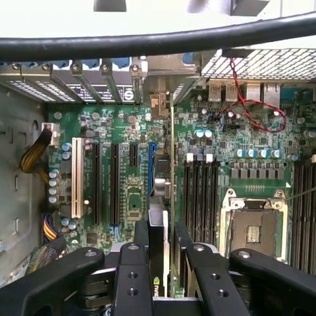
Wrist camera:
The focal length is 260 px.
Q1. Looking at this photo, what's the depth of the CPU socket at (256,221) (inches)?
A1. 11.7 in

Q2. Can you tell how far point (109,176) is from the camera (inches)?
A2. 11.2 in

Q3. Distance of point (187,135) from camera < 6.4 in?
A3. nope

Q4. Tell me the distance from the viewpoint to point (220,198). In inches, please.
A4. 11.6 in

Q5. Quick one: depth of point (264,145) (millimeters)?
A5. 297 mm

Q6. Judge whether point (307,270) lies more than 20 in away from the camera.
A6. nope

